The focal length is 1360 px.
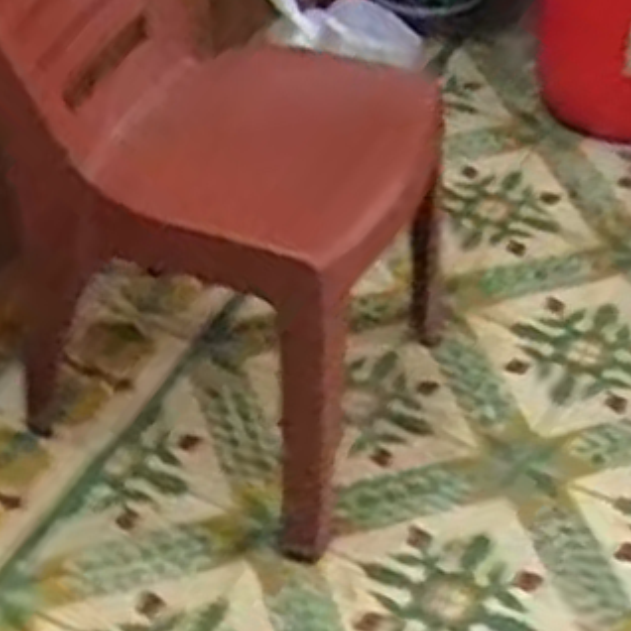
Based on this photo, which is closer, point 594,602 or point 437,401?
point 594,602

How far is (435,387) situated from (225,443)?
0.24 m

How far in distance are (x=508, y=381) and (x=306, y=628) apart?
0.39m

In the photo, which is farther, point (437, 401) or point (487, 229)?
point (487, 229)

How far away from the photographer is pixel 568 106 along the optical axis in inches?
73.51

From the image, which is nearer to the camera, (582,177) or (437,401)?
(437,401)

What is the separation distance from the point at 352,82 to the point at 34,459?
1.717 ft

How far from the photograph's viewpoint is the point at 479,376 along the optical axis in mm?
1534

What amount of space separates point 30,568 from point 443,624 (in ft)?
1.36

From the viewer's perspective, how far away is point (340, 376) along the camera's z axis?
1.51 meters

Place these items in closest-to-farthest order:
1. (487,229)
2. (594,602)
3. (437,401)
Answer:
(594,602) < (437,401) < (487,229)

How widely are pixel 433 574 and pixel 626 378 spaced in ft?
1.16

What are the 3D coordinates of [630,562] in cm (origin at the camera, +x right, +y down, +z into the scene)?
(31.5, 24.7, 135.6)

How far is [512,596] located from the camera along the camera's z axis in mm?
1332

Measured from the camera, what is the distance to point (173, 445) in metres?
1.49

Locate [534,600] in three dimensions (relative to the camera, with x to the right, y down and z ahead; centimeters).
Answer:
(21.5, 28.0, 133.0)

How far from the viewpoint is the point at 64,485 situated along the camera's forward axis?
4.701 ft

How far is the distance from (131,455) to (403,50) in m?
0.69

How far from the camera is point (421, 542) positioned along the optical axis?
4.532 ft

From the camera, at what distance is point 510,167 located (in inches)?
71.60

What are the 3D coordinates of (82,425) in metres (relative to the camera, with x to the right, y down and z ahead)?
(-0.255, 0.120, 1.488)

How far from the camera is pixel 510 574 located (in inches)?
53.21

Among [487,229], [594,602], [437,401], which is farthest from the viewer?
[487,229]
